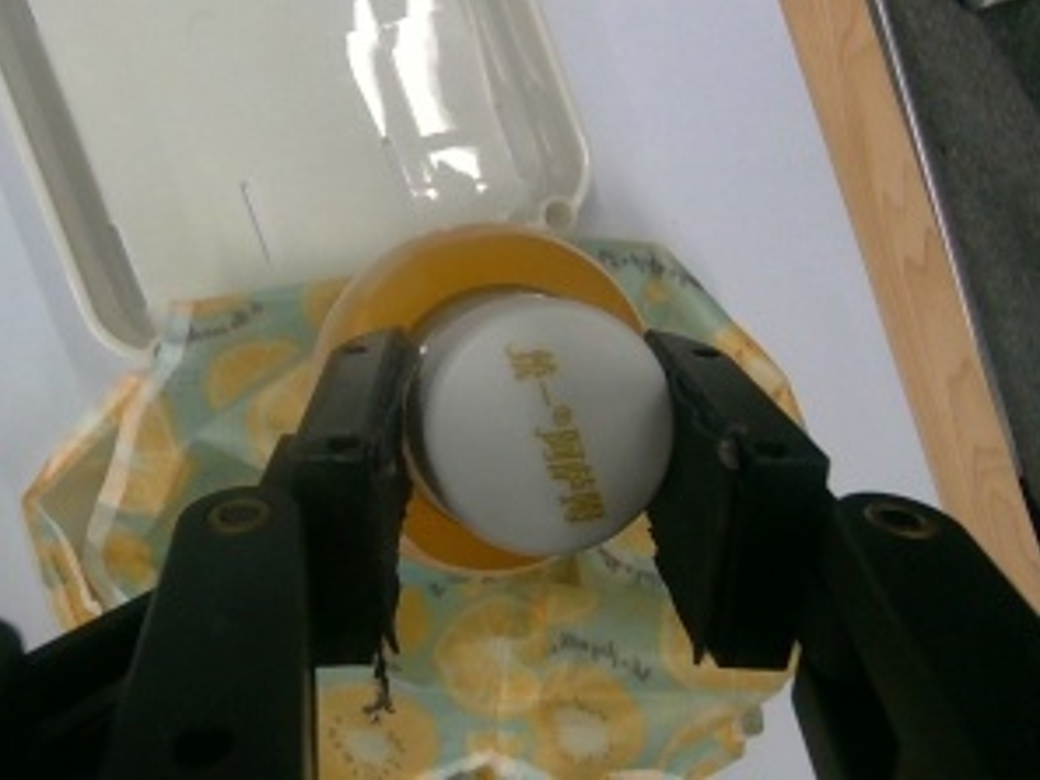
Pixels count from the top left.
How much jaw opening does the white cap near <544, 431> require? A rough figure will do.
3 centimetres

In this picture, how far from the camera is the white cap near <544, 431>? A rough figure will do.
9 centimetres

